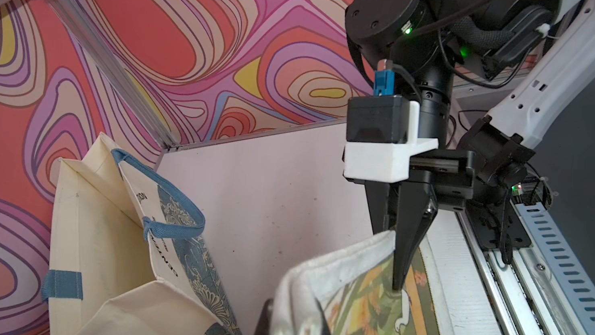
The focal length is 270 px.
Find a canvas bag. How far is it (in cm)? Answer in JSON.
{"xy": [143, 321], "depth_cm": 29.9}
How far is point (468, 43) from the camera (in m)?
0.220
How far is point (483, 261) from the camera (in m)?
0.426
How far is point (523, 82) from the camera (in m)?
0.369
